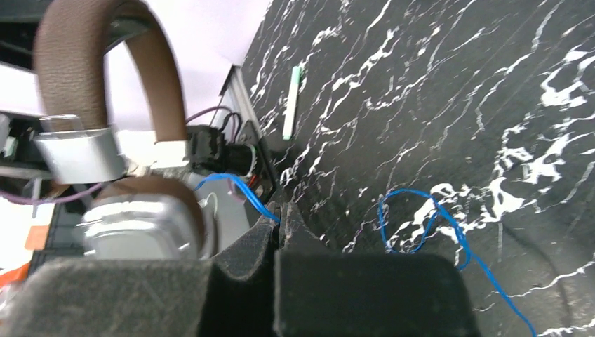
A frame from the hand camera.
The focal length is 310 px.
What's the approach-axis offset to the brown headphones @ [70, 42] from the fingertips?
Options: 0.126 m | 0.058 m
0.058 m
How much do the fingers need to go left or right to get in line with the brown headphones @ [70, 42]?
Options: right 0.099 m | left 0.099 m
left 0.099 m
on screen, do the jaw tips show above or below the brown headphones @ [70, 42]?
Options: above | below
below
